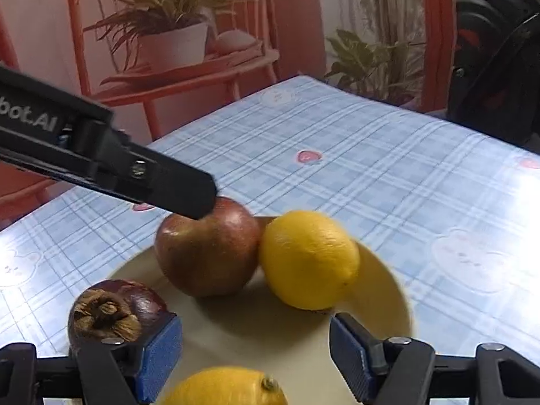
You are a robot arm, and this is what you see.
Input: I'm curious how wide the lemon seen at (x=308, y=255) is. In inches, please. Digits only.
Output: 2.2
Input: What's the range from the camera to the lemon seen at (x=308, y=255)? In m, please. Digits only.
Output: 0.224
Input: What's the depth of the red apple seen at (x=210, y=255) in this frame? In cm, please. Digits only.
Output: 23.7
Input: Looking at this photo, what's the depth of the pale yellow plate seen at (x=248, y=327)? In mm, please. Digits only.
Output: 245
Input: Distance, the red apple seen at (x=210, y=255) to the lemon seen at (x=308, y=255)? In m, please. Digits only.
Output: 0.054
